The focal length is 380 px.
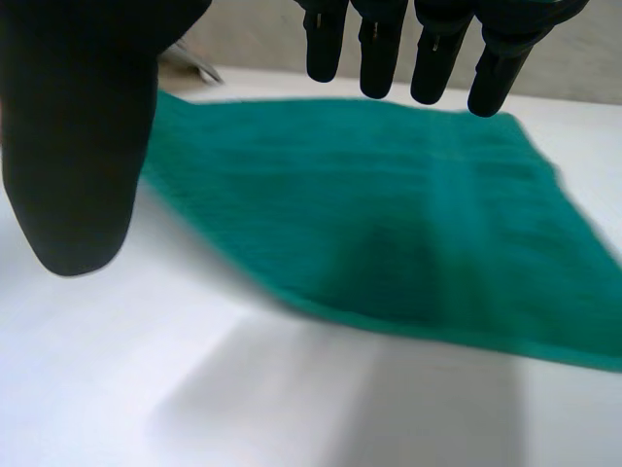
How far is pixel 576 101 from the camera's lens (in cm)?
58.2

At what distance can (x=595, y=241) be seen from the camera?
24.6cm

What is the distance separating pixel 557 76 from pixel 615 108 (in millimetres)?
93

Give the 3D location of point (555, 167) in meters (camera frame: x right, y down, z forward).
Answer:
(0.224, -0.056, 0.343)

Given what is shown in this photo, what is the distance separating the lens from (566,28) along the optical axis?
54.9 cm

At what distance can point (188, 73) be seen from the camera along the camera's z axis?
617mm

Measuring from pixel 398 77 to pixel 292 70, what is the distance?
0.745 feet

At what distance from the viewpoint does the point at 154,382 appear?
0.179 meters

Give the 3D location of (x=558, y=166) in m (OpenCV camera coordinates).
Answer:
(0.228, -0.058, 0.345)

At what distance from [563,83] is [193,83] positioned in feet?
1.901

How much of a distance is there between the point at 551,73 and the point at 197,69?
56.2cm

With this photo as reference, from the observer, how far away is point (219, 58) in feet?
2.846

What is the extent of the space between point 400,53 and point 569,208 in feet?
1.621

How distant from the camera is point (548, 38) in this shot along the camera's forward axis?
0.565 m

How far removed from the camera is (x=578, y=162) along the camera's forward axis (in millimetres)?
355

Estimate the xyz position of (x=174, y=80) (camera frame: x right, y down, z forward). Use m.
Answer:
(-0.208, -0.234, 0.594)

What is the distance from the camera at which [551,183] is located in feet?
1.035
